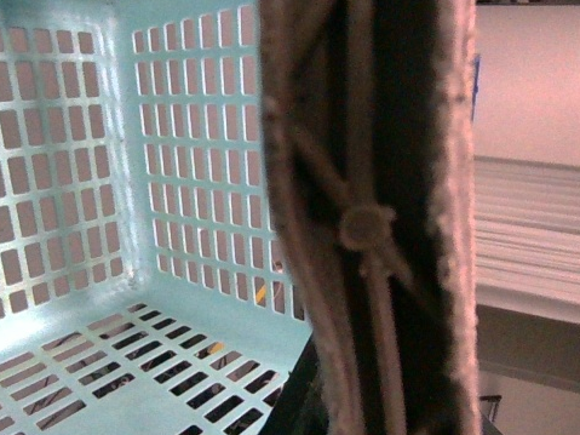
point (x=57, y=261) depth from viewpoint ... 12.6 in
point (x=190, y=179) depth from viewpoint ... 12.3 in
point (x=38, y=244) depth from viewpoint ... 12.2 in
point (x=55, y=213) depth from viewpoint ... 12.3 in
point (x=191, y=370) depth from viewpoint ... 11.4 in
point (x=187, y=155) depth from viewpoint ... 12.3 in
